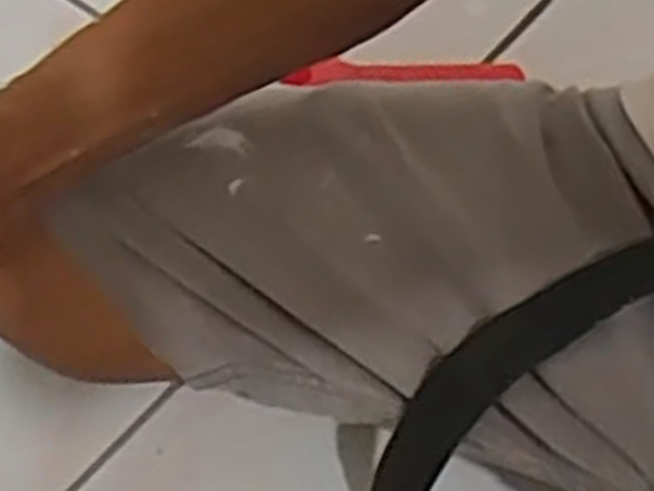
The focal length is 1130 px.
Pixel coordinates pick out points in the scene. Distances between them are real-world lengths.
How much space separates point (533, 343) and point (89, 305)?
0.706 feet

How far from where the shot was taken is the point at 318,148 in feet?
1.505

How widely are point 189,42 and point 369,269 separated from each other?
108 mm

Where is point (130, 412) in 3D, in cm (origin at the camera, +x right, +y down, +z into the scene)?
(-10.0, 8.5, 56.7)

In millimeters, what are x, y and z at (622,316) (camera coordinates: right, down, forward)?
(96, 23, 383)

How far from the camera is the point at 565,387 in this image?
0.384 meters

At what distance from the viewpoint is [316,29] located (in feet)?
1.426

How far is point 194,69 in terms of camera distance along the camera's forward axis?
0.428 metres

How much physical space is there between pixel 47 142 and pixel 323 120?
0.375 feet

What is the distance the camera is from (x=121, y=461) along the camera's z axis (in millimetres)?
556

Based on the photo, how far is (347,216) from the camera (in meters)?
0.438

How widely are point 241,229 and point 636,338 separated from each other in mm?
157

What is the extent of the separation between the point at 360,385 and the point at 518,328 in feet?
0.273

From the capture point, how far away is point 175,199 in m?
0.467

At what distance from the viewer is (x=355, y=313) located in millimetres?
426

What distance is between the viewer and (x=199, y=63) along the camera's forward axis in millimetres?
427

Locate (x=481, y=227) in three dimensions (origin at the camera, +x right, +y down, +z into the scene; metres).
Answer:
(0.056, -0.006, 0.424)
